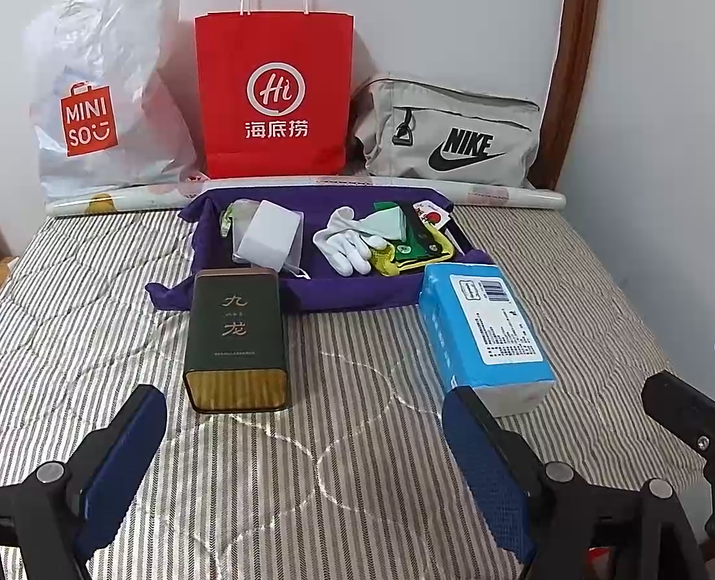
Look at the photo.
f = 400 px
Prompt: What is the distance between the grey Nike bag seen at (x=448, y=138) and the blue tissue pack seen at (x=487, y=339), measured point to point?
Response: Around 39.3 centimeters

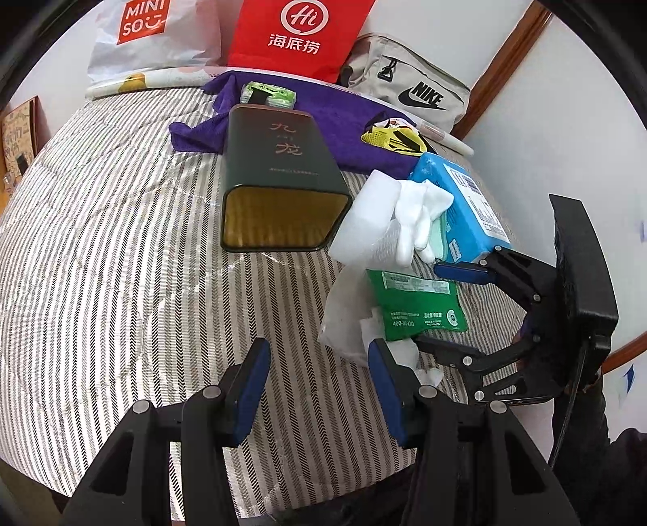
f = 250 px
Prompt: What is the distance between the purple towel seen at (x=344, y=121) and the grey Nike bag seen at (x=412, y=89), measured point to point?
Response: Around 23.6 centimeters

